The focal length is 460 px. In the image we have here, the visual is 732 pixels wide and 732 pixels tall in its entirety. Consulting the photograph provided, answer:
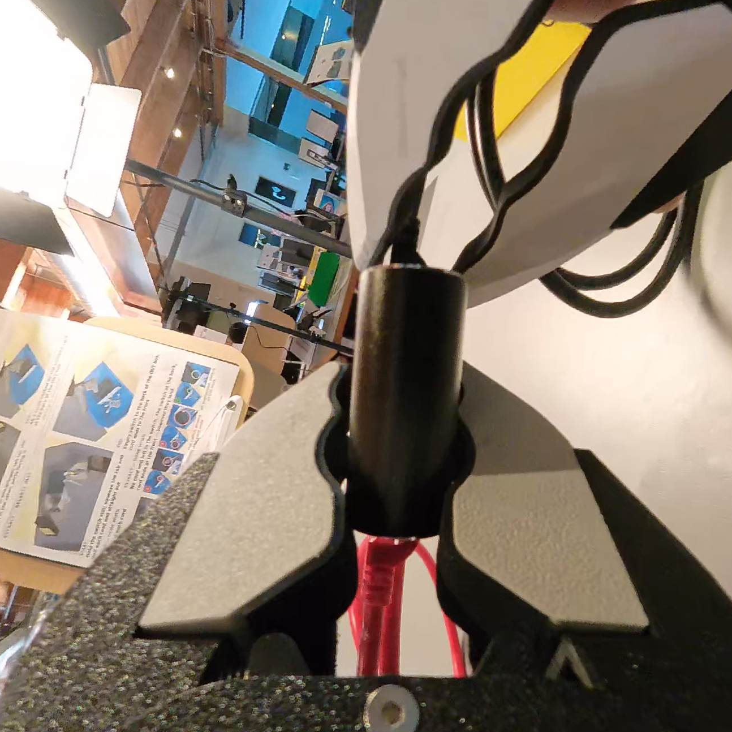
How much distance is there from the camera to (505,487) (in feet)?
0.265

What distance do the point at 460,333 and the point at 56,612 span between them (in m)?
0.079

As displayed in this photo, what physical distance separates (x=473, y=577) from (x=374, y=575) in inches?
1.43

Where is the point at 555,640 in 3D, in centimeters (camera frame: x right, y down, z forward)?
(2.6, 3.8, 5.7)

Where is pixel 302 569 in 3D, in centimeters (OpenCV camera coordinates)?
(-0.9, 3.1, 6.7)

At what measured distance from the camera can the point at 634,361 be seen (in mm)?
194

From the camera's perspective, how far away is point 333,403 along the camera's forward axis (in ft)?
0.354

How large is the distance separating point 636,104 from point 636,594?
0.095 metres

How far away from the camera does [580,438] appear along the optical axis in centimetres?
20.8

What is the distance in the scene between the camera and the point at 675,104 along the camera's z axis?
93 millimetres

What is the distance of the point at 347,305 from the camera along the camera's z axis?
75.29 inches

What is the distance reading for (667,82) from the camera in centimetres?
9.2

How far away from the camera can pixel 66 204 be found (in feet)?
13.193

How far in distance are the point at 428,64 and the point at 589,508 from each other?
0.314 ft

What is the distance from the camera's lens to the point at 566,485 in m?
0.081

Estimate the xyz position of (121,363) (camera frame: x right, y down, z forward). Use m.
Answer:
(-0.305, 0.003, 0.602)

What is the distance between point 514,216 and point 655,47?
0.129 feet

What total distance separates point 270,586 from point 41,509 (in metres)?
0.636
